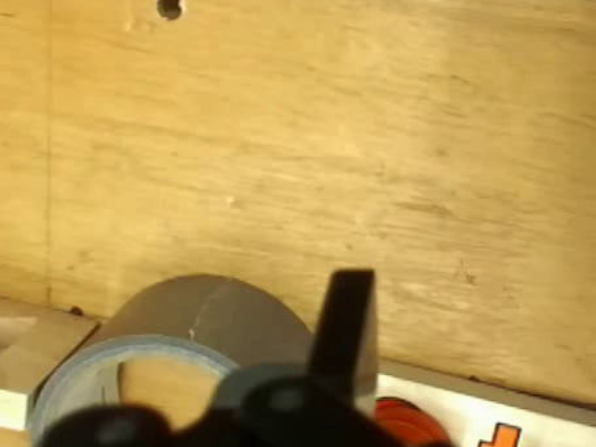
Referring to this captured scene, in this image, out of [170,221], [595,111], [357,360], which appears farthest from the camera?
[170,221]

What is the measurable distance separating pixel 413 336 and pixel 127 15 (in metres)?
0.15

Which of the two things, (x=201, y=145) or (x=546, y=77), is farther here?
(x=201, y=145)

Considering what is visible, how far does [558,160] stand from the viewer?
0.998 ft

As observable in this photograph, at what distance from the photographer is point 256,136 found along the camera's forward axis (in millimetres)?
328

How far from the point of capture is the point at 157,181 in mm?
343

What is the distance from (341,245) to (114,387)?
0.10 metres

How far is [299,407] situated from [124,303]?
256 millimetres

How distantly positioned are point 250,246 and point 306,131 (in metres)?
0.05

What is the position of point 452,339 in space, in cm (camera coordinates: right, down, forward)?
(5.5, 4.1, 33.6)

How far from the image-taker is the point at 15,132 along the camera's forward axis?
351 millimetres

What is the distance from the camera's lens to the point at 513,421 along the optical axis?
32.6 cm

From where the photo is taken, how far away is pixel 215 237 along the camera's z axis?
34.6 cm

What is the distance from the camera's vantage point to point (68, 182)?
352 mm

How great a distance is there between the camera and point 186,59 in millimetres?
326

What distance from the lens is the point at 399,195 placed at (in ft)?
1.06

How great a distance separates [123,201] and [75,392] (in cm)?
6.6

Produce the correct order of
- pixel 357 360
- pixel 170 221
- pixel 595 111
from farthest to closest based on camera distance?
pixel 170 221, pixel 595 111, pixel 357 360

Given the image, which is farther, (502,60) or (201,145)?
(201,145)

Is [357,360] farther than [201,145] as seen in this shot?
No

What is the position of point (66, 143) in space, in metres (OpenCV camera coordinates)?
(-0.078, -0.028, 0.347)

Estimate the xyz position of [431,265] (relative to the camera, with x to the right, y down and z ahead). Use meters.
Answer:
(0.046, 0.015, 0.329)
